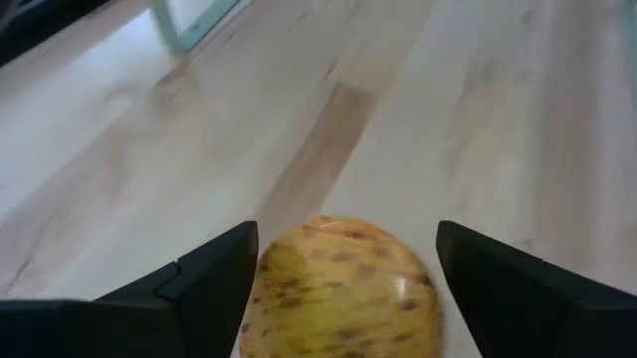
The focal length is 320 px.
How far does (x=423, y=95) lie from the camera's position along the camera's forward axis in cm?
20.8

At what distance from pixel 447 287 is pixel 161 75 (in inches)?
8.14

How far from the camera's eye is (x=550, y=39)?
251mm

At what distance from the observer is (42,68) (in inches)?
8.15

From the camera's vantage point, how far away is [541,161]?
17.7cm

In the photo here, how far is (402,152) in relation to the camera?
0.178m

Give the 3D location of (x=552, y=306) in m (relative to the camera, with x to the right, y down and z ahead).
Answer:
(0.044, 0.024, 0.061)

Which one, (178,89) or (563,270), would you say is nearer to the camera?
(563,270)

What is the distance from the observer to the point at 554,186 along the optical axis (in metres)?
0.167

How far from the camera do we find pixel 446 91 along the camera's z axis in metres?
0.211

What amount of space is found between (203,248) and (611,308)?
83mm

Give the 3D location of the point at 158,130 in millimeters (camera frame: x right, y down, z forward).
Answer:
(-91, -29, 180)

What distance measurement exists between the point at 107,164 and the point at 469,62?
9.46 inches

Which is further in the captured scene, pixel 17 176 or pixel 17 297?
pixel 17 176

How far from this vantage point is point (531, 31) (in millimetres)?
256

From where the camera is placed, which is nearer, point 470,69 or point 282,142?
point 282,142

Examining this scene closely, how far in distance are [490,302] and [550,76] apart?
0.217 metres

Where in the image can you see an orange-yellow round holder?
(339, 291)
